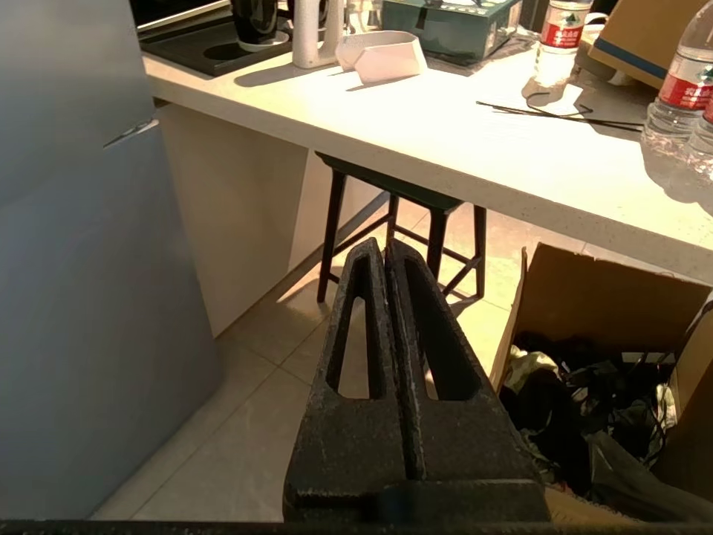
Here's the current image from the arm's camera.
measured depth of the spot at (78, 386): 89 cm.
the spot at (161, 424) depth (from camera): 115 cm.
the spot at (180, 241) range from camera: 97 cm.
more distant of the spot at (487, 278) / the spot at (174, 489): The spot at (487, 278).
